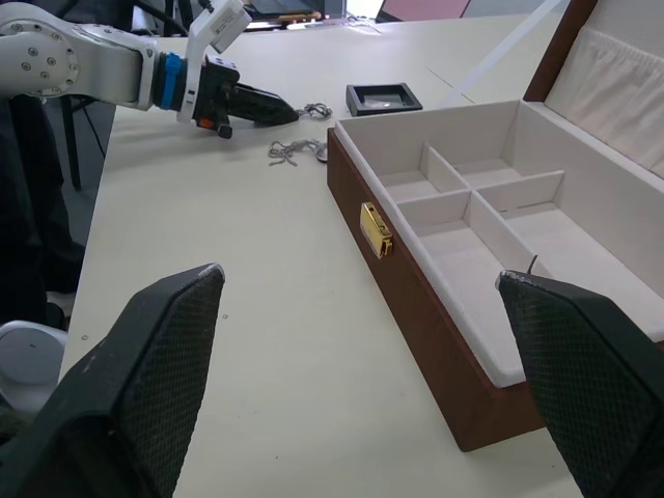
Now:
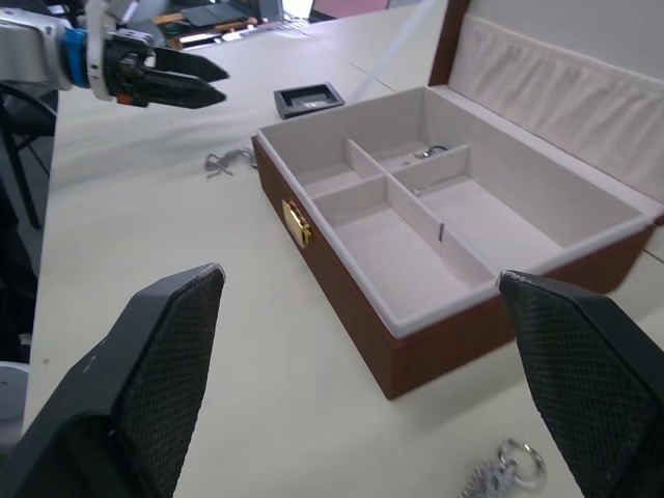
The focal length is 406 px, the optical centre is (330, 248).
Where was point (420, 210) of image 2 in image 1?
[509, 235]
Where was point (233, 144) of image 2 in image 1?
[301, 134]
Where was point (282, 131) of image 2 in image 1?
[361, 127]
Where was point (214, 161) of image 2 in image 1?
[278, 148]
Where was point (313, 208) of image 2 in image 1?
[399, 215]
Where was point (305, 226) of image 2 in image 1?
[387, 235]
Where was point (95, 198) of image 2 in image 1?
[152, 170]
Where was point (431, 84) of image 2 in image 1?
[526, 99]
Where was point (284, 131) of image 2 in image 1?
[363, 127]
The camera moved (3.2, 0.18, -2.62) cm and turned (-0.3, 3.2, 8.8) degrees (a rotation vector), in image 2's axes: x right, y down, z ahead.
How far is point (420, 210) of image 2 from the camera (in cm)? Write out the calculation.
In image 1: (509, 235)
Lens distortion: small
Corrected for the turn = (509, 235) rotated by (0.3, -3.2, -8.8) degrees = (479, 208)
Parallax in x = 479 - 420 = 59 px
Pixels from centre = 479 - 330 = 149 px
Depth = (focal length * move right - pixels from centre * move ahead) / parallax = (406 * 3.2 - 149 * (-2.62)) / 59 = (1299.2 - (-390.38)) / 59 = 1689.58 / 59 = 28.6 cm
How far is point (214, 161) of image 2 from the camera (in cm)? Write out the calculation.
In image 1: (278, 148)
Lens distortion: small
Corrected for the turn = (278, 148) rotated by (0.3, -3.2, -8.8) degrees = (240, 156)
Parallax in x = 240 - 214 = 26 px
Pixels from centre = 240 - 330 = -90 px
Depth = (focal length * move right - pixels from centre * move ahead) / parallax = (406 * 3.2 - (-90) * (-2.62)) / 26 = (1299.2 - 235.8) / 26 = 1063.4 / 26 = 40.9 cm
